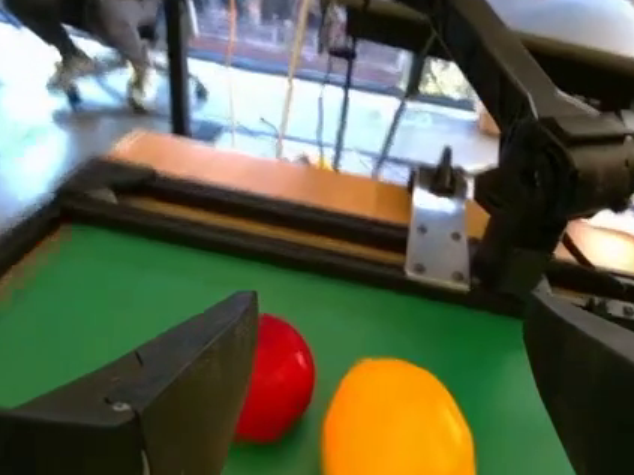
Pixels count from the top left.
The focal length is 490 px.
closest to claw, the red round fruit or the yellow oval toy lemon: the yellow oval toy lemon
